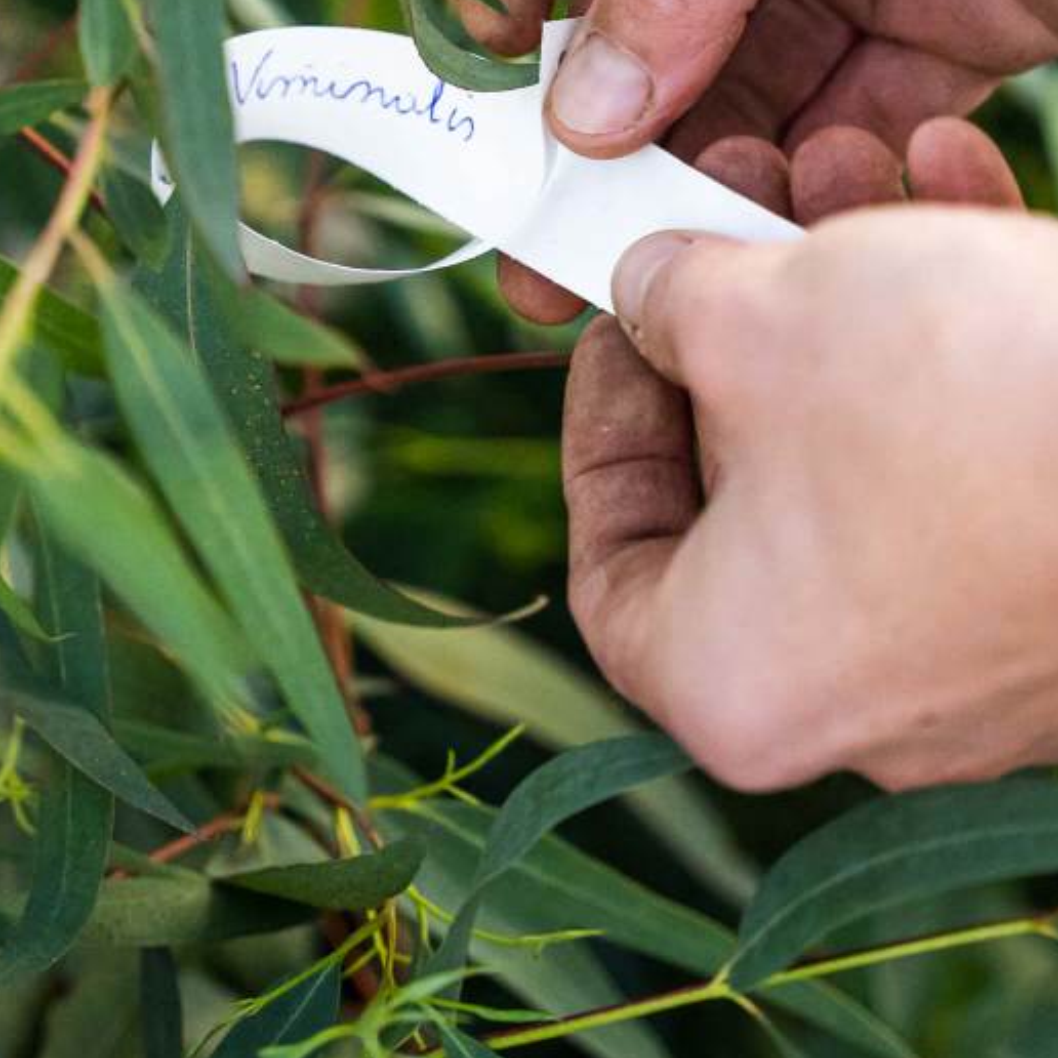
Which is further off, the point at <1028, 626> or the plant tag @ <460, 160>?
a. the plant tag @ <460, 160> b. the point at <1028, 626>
a
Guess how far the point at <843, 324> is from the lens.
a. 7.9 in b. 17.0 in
b
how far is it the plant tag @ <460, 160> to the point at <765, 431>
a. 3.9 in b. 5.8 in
a
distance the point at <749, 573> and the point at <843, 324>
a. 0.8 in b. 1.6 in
b
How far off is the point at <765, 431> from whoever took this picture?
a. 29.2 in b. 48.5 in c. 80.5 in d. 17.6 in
d
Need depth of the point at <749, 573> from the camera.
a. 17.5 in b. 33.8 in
a
